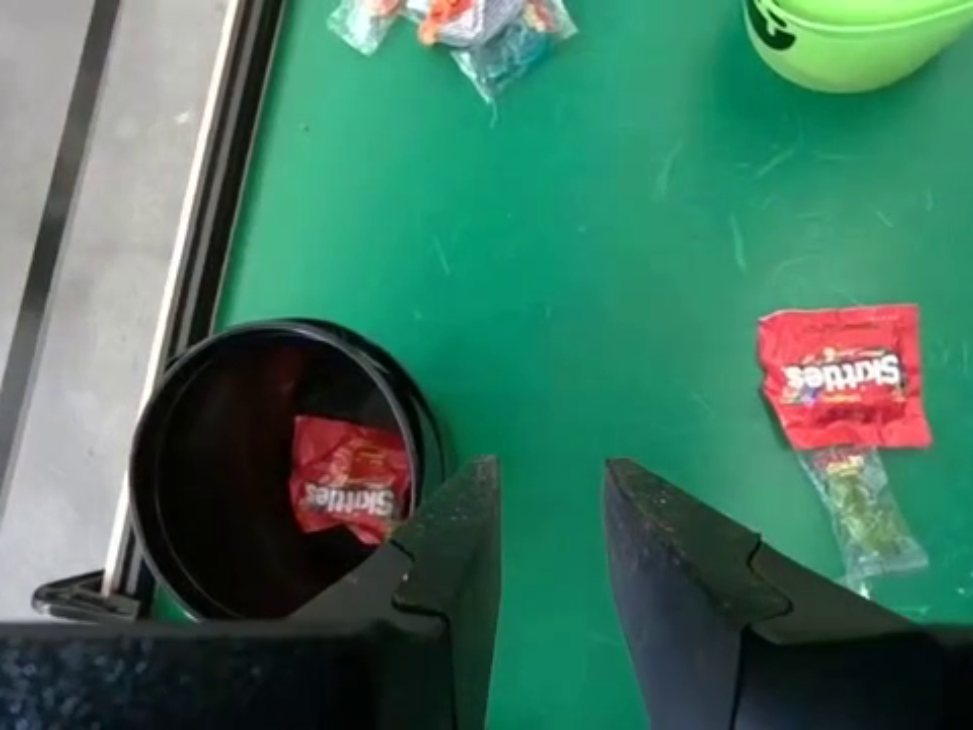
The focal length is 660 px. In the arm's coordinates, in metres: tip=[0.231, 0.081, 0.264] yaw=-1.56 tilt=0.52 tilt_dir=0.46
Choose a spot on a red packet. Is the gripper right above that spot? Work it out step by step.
Red packet: pixel (349, 481)
Going straight down, the gripper lands at: (631, 457)
Error right in the picture ≈ -0.164 m
Error up in the picture ≈ -0.013 m
Picture right, in the arm's axes = (cos(yaw), sin(yaw)) = (cos(-1.56), sin(-1.56)) = (0.011, -1.000)
Picture up, in the arm's axes = (-sin(yaw), cos(yaw)) = (1.000, 0.011)
Move = error right × picture right + error up × picture up = -0.164 × (0.011, -1.000) + (-0.013) × (1.000, 0.011) = (-0.015, 0.164) m
Target = tip + move = (0.231, 0.081) + (-0.015, 0.164) = (0.216, 0.245) m
Distance to move = √((-0.015)² + 0.164²) = 0.165 m
Lined up (within 0.02 m)? 0.165 ≥ 0.02, so no
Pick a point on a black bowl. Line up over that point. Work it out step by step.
Black bowl: pixel (167, 408)
Going straight down, the gripper lands at: (631, 457)
Error right in the picture ≈ -0.216 m
Error up in the picture ≈ 0.026 m
Picture right, in the arm's axes = (cos(yaw), sin(yaw)) = (cos(-1.56), sin(-1.56)) = (0.011, -1.000)
Picture up, in the arm's axes = (-sin(yaw), cos(yaw)) = (1.000, 0.011)
Move = error right × picture right + error up × picture up = -0.216 × (0.011, -1.000) + 0.026 × (1.000, 0.011) = (0.024, 0.216) m
Target = tip + move = (0.231, 0.081) + (0.024, 0.216) = (0.255, 0.297) m
Distance to move = √(0.024² + 0.216²) = 0.217 m
Lined up before moving (within 0.02 m)? 0.217 ≥ 0.02, so no
